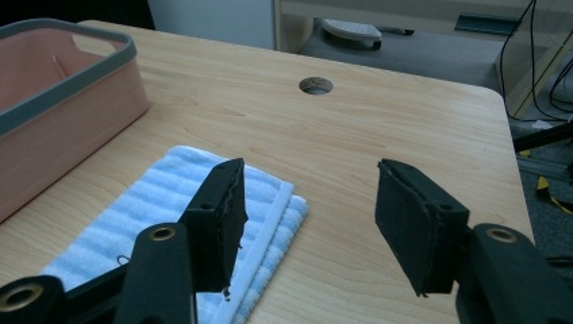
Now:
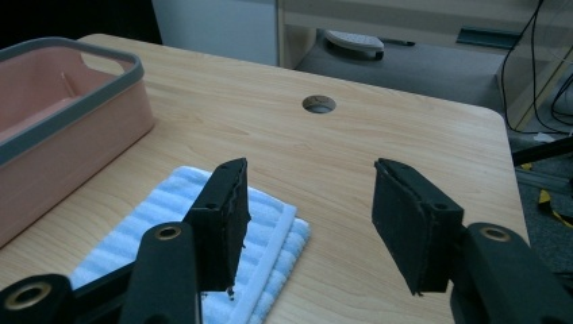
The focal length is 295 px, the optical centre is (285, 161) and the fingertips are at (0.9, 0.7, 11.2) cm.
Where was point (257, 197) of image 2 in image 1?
[254, 175]
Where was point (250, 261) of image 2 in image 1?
[247, 236]
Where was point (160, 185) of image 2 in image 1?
[154, 165]
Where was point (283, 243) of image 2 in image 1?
[280, 219]
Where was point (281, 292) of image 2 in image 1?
[279, 266]
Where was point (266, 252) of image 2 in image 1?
[263, 228]
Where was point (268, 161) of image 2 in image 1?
[265, 141]
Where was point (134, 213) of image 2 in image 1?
[128, 192]
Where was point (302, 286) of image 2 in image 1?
[299, 261]
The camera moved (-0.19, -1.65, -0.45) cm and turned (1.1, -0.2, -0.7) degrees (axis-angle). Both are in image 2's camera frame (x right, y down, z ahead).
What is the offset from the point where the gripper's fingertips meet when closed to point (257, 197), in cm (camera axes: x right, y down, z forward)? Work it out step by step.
Same point in image 1: (254, 175)
Lens distortion: small
Corrected for the turn = (254, 175) rotated by (-1.1, 0.2, 0.7) degrees = (255, 180)
Parallax in y = 180 - 197 = -17 px
Pixels from centre = 180 - 161 = 19 px
Depth = (focal length * move down - pixels from centre * move ahead) / parallax = (295 * (-1.65) - 19 * (-0.45)) / (-17) = (-486.75 - (-8.55)) / (-17) = -478.2 / (-17) = 28.1 cm
Right of the camera = (x - centre x) * depth / focal length = (257 - 285) * 28.1 / 295 = -2.7 cm
Down from the camera = (y - centre y) * depth / focal length = (197 - 161) * 28.1 / 295 = 3.4 cm
Offset = (right, down, depth) - fingertips = (-2.7, 3.4, 28.1) - (0.9, 0.7, 11.2) = (-3.6, 2.7, 16.9) cm
Would closing now pinch that exact spot? no
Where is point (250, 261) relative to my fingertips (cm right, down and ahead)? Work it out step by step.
Same point in image 1: (247, 236)
Lens distortion: small
Corrected for the turn = (247, 236) rotated by (-1.1, 0.2, 0.7) degrees = (247, 242)
Parallax in y = 242 - 261 = -19 px
Pixels from centre = 242 - 161 = 81 px
Depth = (focal length * move down - pixels from centre * move ahead) / parallax = (295 * (-1.65) - 81 * (-0.45)) / (-19) = (-486.75 - (-36.45)) / (-19) = -450.3 / (-19) = 23.7 cm
Right of the camera = (x - centre x) * depth / focal length = (250 - 285) * 23.7 / 295 = -2.8 cm
Down from the camera = (y - centre y) * depth / focal length = (261 - 161) * 23.7 / 295 = 8.0 cm
Offset = (right, down, depth) - fingertips = (-2.8, 8.0, 23.7) - (0.9, 0.7, 11.2) = (-3.7, 7.3, 12.5) cm
Would closing now pinch that exact spot? no
